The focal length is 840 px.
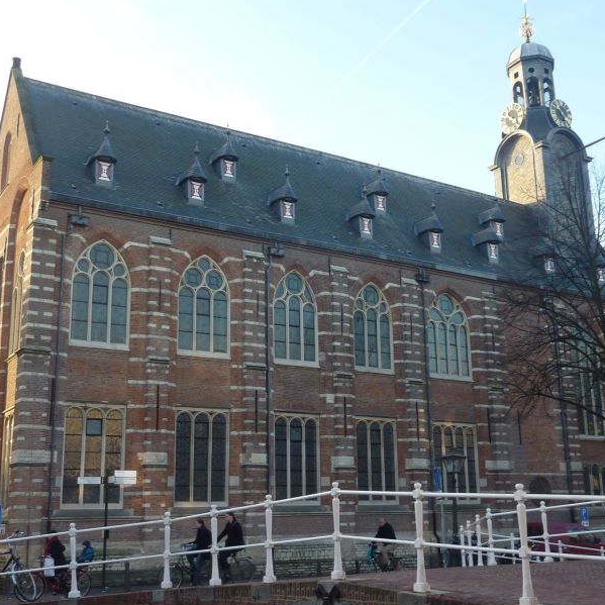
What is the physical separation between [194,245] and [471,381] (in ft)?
39.8

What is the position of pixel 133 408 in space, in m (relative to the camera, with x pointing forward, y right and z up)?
(24.54, -4.92, -3.10)

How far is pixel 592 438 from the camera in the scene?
116 feet

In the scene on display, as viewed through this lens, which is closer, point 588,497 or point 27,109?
point 588,497

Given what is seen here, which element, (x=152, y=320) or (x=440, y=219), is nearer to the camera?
(x=152, y=320)

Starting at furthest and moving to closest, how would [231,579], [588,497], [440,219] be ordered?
[440,219] → [231,579] → [588,497]

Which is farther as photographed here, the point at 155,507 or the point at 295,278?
the point at 295,278

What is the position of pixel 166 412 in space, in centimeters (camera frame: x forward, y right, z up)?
(2474, -401, -324)

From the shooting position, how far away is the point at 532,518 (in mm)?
31673

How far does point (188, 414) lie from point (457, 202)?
1862 centimetres

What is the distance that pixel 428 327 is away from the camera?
31491 mm

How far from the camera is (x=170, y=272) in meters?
26.1

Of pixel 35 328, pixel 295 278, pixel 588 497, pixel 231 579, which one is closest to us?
pixel 588 497

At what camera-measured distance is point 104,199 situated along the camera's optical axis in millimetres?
25683

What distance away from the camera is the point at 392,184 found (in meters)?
36.7

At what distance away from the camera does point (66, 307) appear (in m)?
24.3

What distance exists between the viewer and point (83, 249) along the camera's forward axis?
82.4 ft

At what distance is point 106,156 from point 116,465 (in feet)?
31.7

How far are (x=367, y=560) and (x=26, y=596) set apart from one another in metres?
10.6

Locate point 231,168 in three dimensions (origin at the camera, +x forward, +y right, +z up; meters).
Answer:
(30.80, -2.58, 4.91)

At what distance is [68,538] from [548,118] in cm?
3091

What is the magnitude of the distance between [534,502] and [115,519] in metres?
16.8

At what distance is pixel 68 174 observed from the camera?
26140 mm
